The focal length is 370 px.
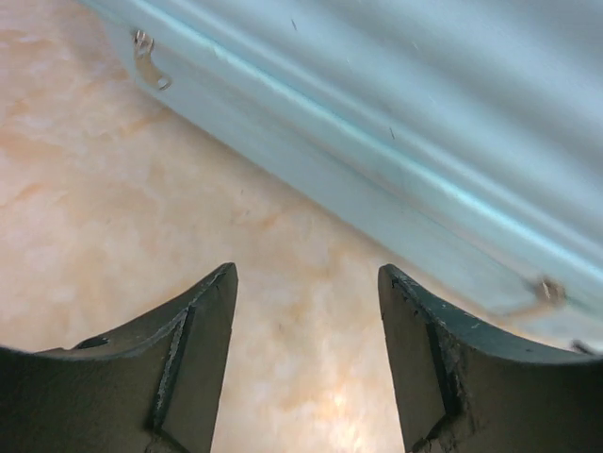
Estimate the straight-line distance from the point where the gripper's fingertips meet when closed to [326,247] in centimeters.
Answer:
14.3

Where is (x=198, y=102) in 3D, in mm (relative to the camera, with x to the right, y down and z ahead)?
(-71, -81, 240)

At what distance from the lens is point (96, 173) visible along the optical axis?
0.287 metres

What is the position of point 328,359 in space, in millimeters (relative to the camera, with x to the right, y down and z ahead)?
(16, 96, 269)

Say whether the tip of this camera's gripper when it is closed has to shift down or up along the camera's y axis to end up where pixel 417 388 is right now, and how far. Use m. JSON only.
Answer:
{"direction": "down", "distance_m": 0.023}

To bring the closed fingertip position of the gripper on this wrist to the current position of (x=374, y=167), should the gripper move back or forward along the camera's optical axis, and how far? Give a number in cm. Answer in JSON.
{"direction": "forward", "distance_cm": 2.8}

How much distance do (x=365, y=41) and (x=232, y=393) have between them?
232mm

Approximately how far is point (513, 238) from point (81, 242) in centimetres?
28.1

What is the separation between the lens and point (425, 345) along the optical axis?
89mm

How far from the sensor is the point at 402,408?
4.43 inches

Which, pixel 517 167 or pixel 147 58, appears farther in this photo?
pixel 147 58

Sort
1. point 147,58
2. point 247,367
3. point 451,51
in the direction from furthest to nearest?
1. point 247,367
2. point 147,58
3. point 451,51

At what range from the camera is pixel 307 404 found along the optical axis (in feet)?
0.849

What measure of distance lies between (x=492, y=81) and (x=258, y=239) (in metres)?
0.200

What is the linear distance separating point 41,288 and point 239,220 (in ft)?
0.486

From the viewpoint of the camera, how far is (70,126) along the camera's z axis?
0.295 meters

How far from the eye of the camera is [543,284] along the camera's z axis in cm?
17.6

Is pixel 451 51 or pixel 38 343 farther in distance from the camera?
pixel 38 343

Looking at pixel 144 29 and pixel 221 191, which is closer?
pixel 144 29

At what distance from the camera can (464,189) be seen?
0.526ft

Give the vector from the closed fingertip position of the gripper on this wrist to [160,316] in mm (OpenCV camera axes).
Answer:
(-38, 4, -56)

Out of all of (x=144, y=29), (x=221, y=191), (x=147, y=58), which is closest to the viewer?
(x=144, y=29)

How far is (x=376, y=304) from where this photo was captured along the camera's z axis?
28.4 centimetres

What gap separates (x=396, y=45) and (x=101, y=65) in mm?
284

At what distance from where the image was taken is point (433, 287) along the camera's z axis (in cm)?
29.0

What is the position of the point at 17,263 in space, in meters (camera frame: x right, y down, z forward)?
(-0.209, 0.026, 0.263)

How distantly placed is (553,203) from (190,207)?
0.237m
